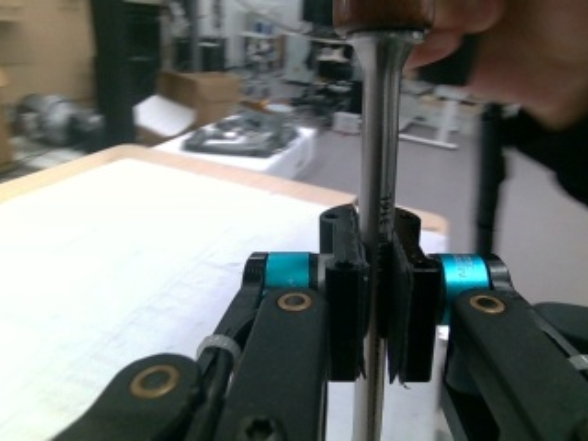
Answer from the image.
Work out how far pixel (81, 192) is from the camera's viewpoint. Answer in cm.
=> Roughly 53.1 centimetres from the viewpoint.
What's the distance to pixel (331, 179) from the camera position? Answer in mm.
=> Depth: 2333 millimetres.
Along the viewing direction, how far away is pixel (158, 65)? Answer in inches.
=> 134.0 inches, roughly.
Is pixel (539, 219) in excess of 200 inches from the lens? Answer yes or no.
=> No.
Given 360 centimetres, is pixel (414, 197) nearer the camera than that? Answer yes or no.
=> Yes.
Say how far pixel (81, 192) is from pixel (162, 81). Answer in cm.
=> I'd say 235.2 centimetres.
